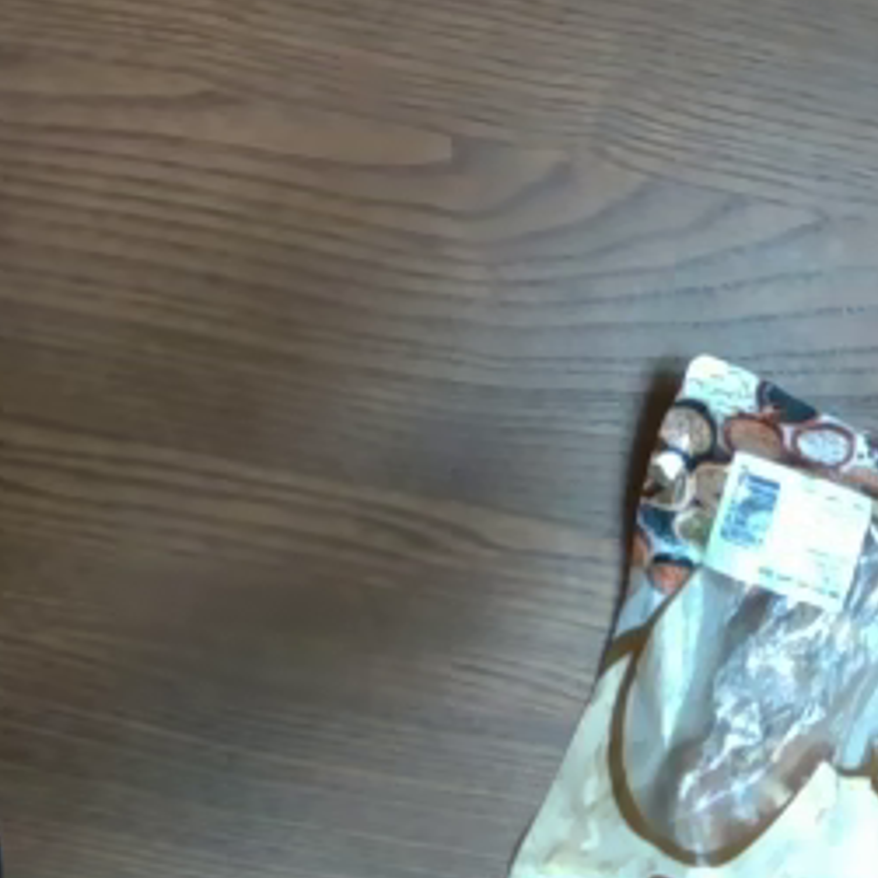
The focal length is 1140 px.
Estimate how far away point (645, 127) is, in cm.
39.4
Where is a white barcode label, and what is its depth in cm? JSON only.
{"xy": [785, 547], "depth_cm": 36.9}
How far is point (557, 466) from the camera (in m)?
0.40
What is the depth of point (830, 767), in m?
0.39
